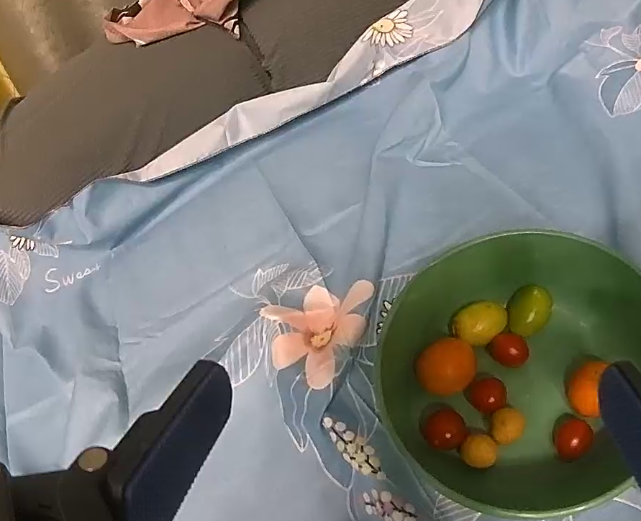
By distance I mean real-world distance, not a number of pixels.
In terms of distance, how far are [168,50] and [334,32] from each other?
226mm

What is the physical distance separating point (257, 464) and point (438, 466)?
15.6 centimetres

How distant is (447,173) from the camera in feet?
1.499

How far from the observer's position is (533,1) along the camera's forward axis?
0.495 m

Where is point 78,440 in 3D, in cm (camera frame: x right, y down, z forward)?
(-25.5, 17.8, 37.3)

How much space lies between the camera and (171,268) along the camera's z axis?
49.9cm

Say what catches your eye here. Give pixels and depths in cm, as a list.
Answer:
- blue cloth (491, 144): 47.1 cm
- green bowl (635, 288): 25.2 cm

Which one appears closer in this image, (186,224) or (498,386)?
(498,386)

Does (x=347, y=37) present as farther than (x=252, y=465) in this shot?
Yes

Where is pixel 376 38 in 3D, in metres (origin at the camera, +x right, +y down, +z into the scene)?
(0.062, -0.284, 0.513)

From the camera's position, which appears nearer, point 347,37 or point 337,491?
point 337,491

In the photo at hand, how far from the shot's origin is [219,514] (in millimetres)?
322

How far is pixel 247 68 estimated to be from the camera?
0.555m

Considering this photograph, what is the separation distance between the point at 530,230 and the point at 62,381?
0.509m

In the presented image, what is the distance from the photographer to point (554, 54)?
50.7 cm

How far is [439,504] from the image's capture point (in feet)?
0.900

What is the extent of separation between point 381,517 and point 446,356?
4.97 inches

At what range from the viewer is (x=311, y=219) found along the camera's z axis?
1.529 feet
